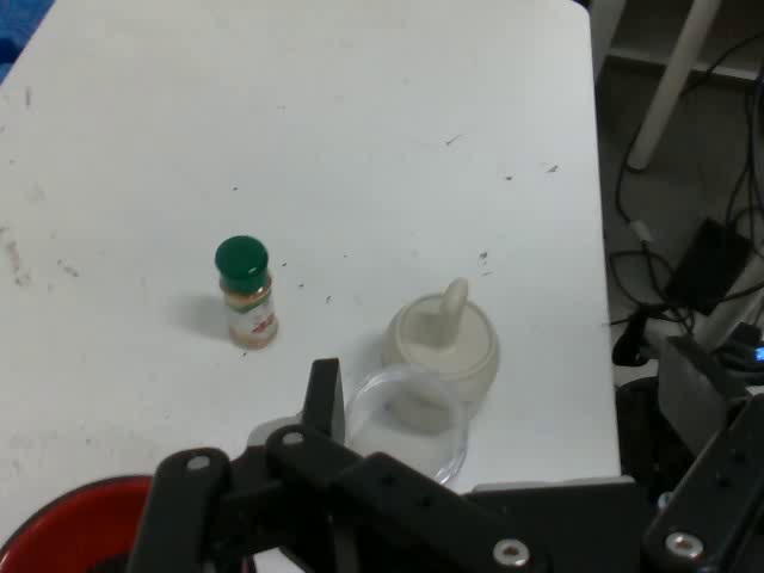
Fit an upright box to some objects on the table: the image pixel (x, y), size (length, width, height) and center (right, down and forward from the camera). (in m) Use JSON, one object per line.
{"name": "green lid spice jar", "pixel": [241, 262], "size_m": [0.036, 0.034, 0.101], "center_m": [-0.098, 0.010, 0.531]}

